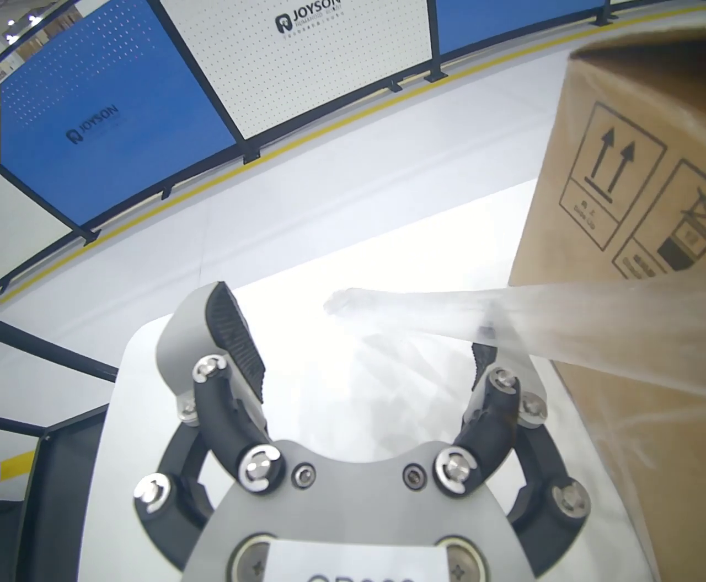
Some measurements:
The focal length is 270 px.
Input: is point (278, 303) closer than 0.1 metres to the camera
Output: no
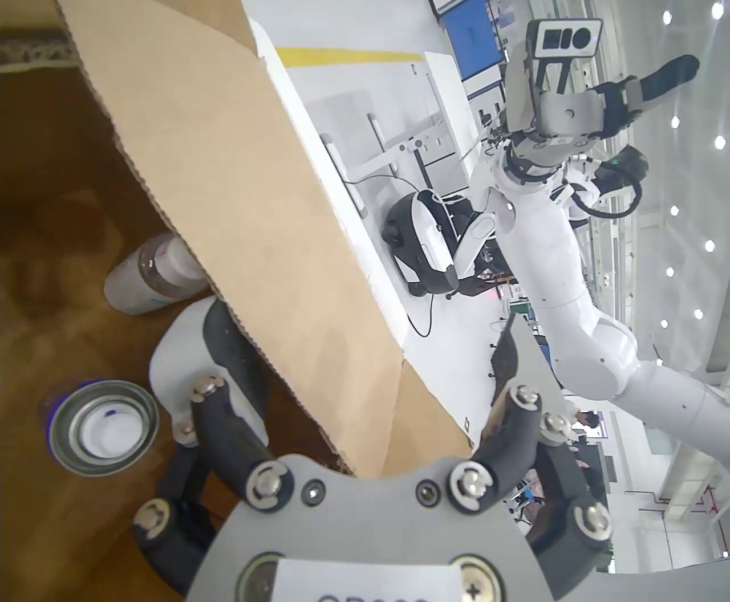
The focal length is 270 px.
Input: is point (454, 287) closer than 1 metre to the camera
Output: no
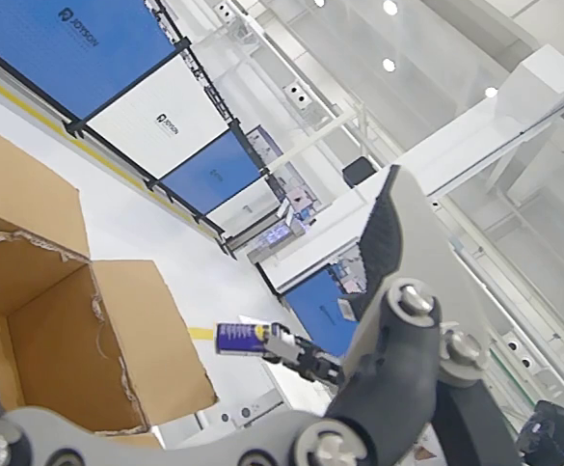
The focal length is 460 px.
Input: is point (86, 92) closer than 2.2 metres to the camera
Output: no
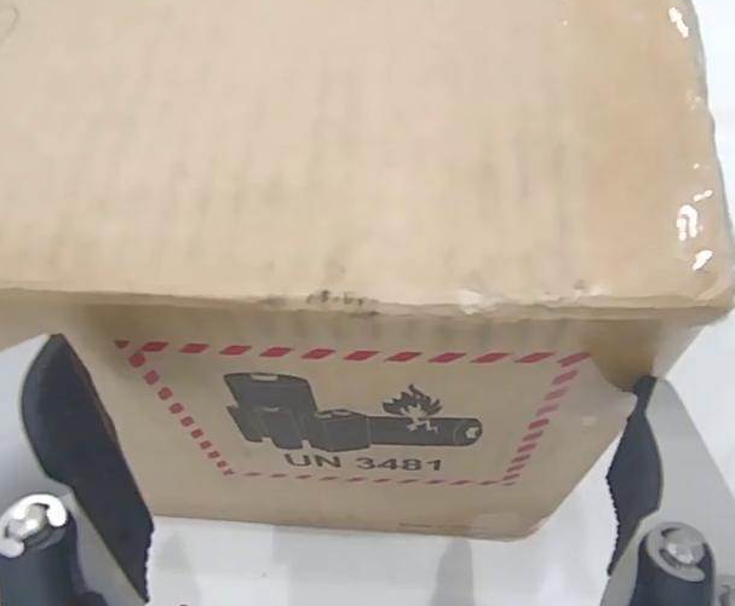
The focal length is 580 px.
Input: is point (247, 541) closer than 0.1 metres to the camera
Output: no
